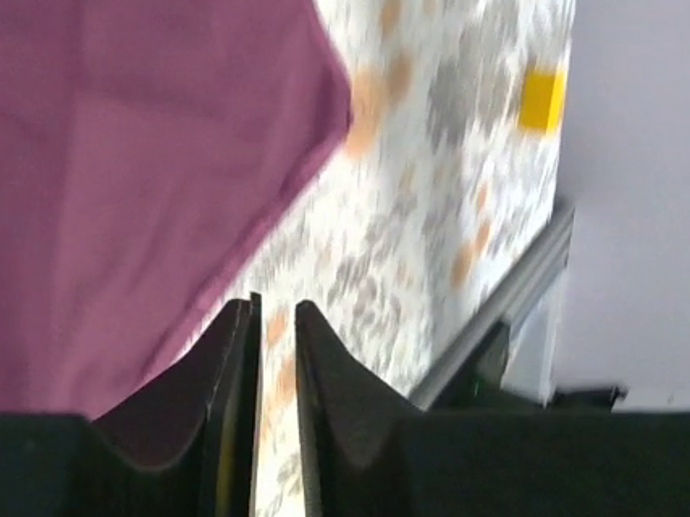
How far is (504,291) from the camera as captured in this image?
2.188ft

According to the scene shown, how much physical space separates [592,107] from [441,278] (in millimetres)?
337

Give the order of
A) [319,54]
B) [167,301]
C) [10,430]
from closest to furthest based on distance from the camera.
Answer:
[10,430] → [167,301] → [319,54]

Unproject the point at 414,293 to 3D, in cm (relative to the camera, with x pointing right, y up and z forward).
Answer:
(4.6, -2.3, 48.3)

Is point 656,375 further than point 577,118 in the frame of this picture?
Yes

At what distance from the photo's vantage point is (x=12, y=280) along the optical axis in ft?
0.657

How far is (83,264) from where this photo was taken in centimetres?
22.5

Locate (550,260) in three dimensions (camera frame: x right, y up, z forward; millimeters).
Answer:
(219, -2, 772)

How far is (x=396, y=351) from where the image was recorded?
484mm

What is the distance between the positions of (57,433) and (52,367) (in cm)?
20.1

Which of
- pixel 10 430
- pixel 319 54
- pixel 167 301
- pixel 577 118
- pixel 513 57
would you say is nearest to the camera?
pixel 10 430

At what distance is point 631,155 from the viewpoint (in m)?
0.750

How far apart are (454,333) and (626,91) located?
0.329 metres

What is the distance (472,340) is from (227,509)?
52.6cm

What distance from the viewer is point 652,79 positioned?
697mm

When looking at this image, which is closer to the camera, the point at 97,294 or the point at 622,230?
the point at 97,294

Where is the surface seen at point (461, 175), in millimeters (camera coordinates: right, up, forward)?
(82, 60, 502)

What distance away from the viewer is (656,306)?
82.8 centimetres

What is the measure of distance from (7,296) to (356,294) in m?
0.237

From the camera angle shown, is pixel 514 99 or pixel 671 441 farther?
pixel 514 99

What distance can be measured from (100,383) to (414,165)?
0.248 m

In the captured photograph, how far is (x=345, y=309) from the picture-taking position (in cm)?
40.2

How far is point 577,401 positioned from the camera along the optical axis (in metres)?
0.567
